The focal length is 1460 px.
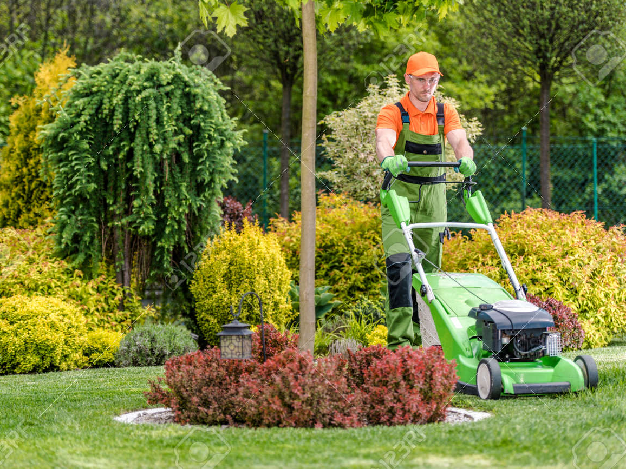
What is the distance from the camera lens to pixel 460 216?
2847 centimetres

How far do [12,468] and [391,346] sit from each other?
14.6 feet

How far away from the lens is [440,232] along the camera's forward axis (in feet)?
36.2

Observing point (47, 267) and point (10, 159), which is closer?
point (47, 267)

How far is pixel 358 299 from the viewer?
685 inches

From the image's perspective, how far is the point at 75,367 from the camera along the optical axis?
14195mm

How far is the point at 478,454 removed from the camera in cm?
650

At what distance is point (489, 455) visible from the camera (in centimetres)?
644

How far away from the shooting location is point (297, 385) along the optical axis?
25.5 ft

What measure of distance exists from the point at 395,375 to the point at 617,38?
16.2m

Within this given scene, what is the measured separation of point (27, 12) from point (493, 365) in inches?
1079

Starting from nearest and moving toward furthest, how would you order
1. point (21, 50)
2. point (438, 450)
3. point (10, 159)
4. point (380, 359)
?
1. point (438, 450)
2. point (380, 359)
3. point (10, 159)
4. point (21, 50)

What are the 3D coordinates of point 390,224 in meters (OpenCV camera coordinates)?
(0.56, -0.07, 10.62)

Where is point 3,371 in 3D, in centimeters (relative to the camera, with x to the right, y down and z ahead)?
(-294, 130, 1382)

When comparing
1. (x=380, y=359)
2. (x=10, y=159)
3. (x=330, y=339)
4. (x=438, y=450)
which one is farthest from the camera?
(x=10, y=159)

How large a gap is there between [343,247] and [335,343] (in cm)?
395

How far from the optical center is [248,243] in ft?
52.1

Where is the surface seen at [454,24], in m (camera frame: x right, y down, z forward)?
(3.45, -5.12, 35.54)

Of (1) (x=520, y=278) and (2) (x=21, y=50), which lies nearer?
(1) (x=520, y=278)

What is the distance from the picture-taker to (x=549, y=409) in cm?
846

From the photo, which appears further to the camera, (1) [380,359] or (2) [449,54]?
(2) [449,54]

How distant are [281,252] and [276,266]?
161cm

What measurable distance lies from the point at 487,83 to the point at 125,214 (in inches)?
899
